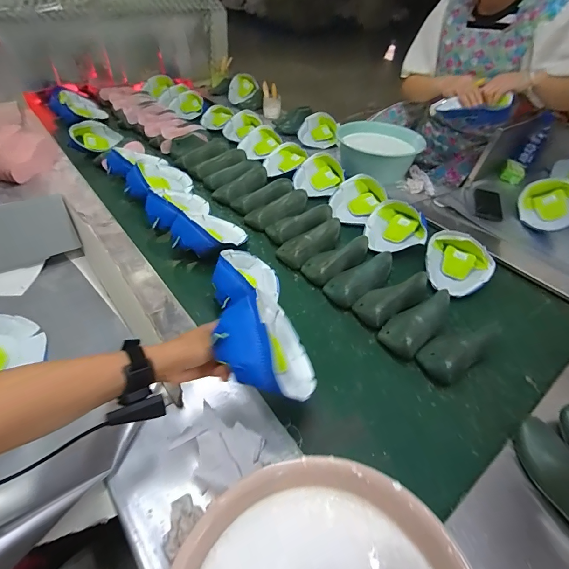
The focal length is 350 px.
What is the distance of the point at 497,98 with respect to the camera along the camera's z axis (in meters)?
0.99

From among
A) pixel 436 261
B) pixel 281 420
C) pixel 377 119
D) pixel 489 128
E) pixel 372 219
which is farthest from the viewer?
pixel 377 119

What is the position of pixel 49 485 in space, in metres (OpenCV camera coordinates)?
(-0.329, 0.282, 0.490)

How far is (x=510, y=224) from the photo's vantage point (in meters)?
1.11

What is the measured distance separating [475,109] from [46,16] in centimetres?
169.3

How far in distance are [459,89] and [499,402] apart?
3.068 ft

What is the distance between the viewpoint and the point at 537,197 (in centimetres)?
111.6

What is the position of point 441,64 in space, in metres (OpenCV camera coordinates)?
(0.540, -0.755, 1.201)

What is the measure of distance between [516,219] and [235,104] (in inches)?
56.84

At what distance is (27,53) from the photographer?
150.8cm

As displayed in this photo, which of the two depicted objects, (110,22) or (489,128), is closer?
(489,128)

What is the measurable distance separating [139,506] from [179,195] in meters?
0.87

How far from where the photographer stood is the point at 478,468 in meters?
0.56

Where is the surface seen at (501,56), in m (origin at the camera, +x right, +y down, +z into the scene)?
(0.660, -0.694, 1.065)

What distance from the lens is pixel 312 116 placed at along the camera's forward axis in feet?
4.82

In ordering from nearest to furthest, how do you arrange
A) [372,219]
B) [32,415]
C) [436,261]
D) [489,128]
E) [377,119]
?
[32,415]
[436,261]
[372,219]
[489,128]
[377,119]

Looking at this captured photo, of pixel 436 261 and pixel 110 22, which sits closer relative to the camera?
pixel 436 261

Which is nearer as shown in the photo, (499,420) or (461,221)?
(499,420)

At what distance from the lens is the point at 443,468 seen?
0.56 metres

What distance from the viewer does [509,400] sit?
660mm

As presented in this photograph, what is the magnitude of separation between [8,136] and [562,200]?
1.74 m

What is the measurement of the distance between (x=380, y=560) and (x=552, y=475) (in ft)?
1.05

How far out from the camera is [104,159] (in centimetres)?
118.4
